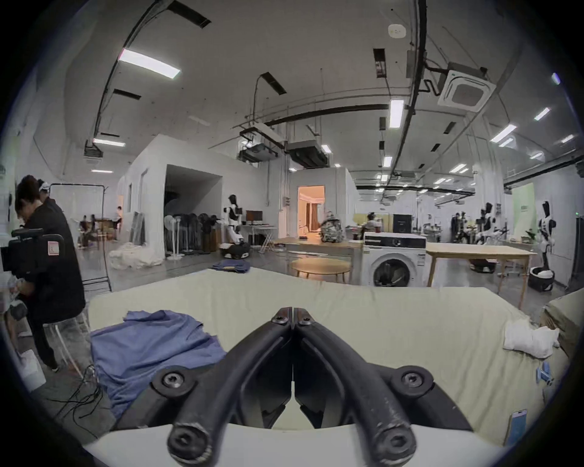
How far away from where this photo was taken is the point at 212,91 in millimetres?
4110

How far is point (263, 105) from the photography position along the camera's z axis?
207.69 inches

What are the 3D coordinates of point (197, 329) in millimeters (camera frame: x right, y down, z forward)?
(-331, 338, 490)

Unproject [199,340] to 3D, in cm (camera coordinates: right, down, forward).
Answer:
(-27.9, 32.6, 41.2)

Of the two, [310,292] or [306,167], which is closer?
[310,292]

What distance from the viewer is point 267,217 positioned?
6.713 metres

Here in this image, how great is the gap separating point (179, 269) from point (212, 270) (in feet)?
8.103

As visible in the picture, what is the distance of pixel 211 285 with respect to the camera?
89.6 centimetres

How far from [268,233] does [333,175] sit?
340.9 cm

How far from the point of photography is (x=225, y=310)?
65.0cm

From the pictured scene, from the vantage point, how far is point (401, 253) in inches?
51.69

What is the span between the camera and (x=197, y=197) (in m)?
5.602

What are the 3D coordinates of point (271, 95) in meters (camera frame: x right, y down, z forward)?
(-0.700, -4.792, 4.733)

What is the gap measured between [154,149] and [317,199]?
6150mm

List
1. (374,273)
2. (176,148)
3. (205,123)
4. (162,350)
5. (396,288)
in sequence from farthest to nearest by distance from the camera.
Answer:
(205,123) → (176,148) → (374,273) → (396,288) → (162,350)

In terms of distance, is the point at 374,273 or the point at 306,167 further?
the point at 306,167

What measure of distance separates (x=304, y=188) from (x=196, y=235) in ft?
14.913

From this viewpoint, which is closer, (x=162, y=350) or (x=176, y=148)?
(x=162, y=350)

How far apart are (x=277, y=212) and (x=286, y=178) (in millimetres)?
1573

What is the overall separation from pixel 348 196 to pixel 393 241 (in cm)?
574.1

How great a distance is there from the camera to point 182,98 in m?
4.034

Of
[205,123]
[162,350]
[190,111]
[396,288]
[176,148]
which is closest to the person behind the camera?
[162,350]

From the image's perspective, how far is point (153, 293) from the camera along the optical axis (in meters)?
0.667
